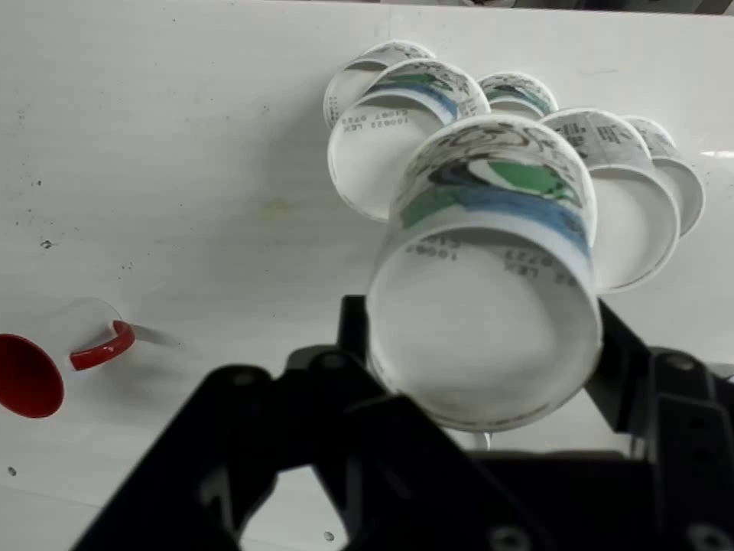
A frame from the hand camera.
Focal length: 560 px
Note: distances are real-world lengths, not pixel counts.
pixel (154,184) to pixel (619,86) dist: 412 millimeters
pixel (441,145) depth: 210 millimeters
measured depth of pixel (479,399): 158 millimeters
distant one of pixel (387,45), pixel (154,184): pixel (154,184)
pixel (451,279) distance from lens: 148 millimeters
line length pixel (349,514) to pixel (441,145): 143 millimeters
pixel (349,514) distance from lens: 108 millimeters
